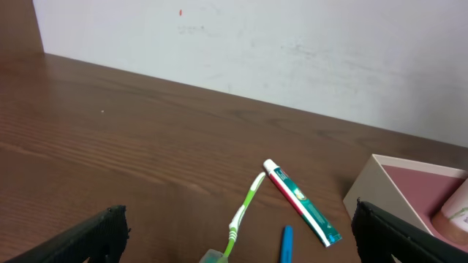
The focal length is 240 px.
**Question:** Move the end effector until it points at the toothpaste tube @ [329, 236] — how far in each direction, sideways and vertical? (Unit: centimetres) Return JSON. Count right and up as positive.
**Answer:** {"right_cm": 11.5, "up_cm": -17.0}

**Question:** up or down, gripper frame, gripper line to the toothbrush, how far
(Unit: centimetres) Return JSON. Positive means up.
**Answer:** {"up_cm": -14.8}

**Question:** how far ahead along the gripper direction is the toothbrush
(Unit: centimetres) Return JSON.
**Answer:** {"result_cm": 13.0}

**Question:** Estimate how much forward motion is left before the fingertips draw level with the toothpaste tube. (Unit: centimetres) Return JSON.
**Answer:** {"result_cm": 13.3}

